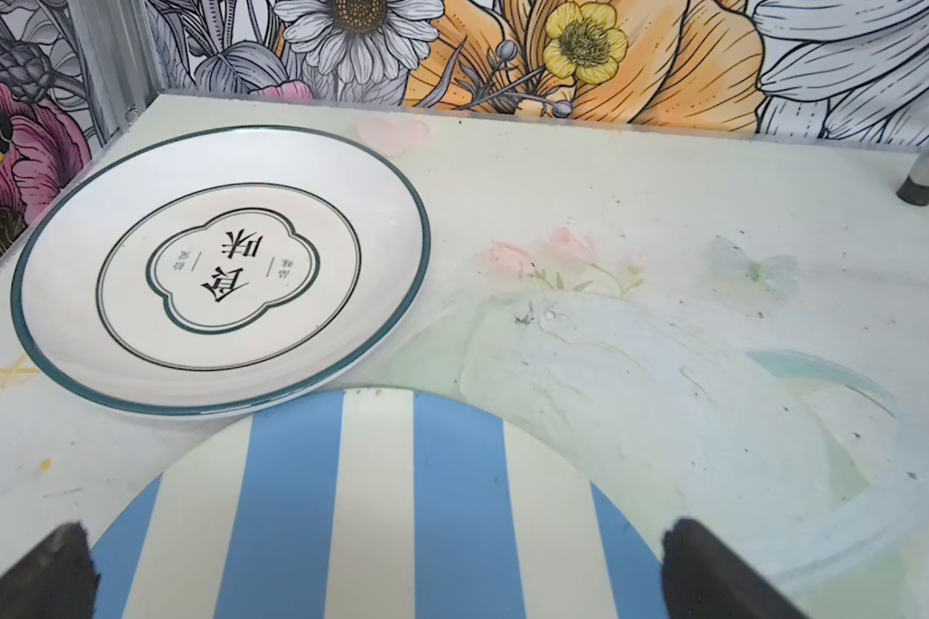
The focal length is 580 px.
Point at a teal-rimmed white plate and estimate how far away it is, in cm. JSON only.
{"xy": [226, 266], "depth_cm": 29.6}
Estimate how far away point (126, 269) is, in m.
0.290
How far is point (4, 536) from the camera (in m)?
0.203
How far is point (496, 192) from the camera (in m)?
0.353
